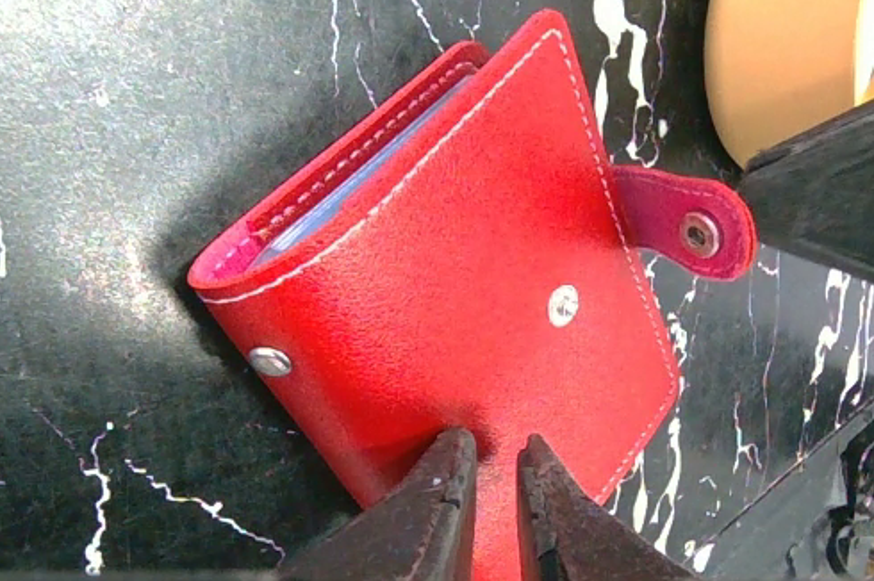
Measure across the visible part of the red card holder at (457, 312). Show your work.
True size: about 8.3 cm
Edges: (328, 461), (641, 169)
Size in pixels = sqrt((641 - 328)^2 + (461 - 169)^2) = 428 px
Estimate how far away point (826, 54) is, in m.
0.17
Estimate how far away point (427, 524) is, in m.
0.10
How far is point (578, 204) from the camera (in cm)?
15.0
